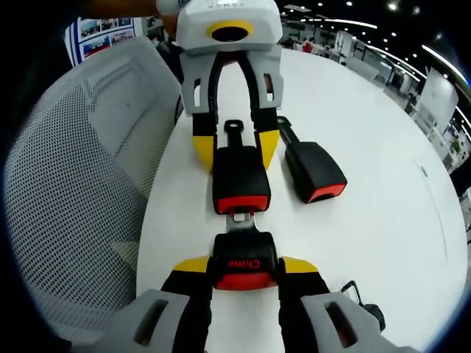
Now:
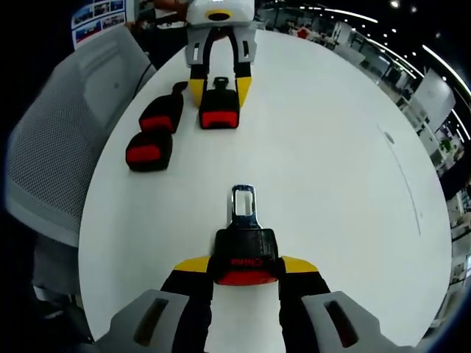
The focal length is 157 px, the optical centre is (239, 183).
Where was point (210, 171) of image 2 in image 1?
[316, 259]
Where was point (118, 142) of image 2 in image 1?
[168, 212]
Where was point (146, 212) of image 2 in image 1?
[249, 317]
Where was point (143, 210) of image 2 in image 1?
[244, 316]
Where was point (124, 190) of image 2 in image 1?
hidden
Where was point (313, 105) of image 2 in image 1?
[372, 151]
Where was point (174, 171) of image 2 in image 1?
hidden
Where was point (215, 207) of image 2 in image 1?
hidden
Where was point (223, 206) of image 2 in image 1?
hidden
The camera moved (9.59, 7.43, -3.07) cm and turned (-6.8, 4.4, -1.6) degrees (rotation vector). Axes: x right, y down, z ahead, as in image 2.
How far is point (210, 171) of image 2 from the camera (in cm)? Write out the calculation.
Same point in image 1: (316, 259)
Lens distortion: too large to triangulate
Estimated depth ~ 17.2 cm
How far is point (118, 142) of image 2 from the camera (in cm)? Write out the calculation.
Same point in image 1: (168, 212)
Lens distortion: too large to triangulate
Estimated depth ~ 18.2 cm
